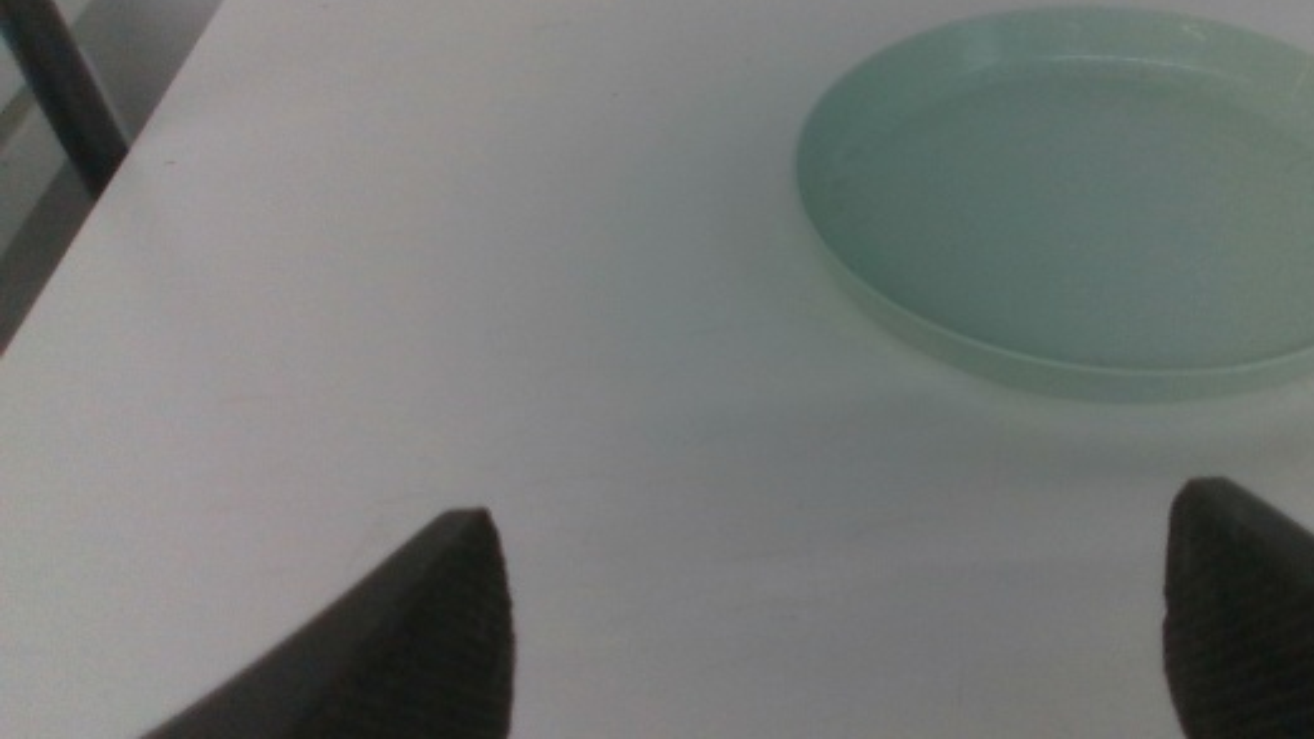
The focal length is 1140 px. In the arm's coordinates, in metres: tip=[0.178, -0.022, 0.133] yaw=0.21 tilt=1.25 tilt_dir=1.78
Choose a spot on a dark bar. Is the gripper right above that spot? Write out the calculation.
Dark bar: pixel (41, 44)
Spot straight below the gripper: below the picture
Gap right in the picture ≈ -0.257 m
Gap up in the picture ≈ 0.274 m
Picture right, in the arm's axes = (cos(yaw), sin(yaw)) = (cos(0.21), sin(0.21)) = (0.978, 0.208)
Picture up, in the arm's axes = (-sin(yaw), cos(yaw)) = (-0.208, 0.978)
Move = gap right × picture right + gap up × picture up = -0.257 × (0.978, 0.208) + 0.274 × (-0.208, 0.978) = (-0.308, 0.215) m
New position = tip + move = (0.178, -0.022) + (-0.308, 0.215) = (-0.130, 0.193) m
Length of the move = √((-0.308)² + 0.215²) = 0.376 m
Lined up (within 0.02 m)? 0.376 ≥ 0.02, so no
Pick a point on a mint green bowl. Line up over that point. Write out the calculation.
Mint green bowl: pixel (1123, 200)
Spot straight below the gripper: below the picture
Gap right in the picture ≈ 0.096 m
Gap up in the picture ≈ 0.222 m
Picture right, in the arm's axes = (cos(yaw), sin(yaw)) = (cos(0.21), sin(0.21)) = (0.978, 0.208)
Picture up, in the arm's axes = (-sin(yaw), cos(yaw)) = (-0.208, 0.978)
Move = gap right × picture right + gap up × picture up = 0.096 × (0.978, 0.208) + 0.222 × (-0.208, 0.978) = (0.048, 0.237) m
New position = tip + move = (0.178, -0.022) + (0.048, 0.237) = (0.226, 0.215) m
Length of the move = √(0.048² + 0.237²) = 0.242 m
Lined up already (within 0.02 m)? 0.242 ≥ 0.02, so no
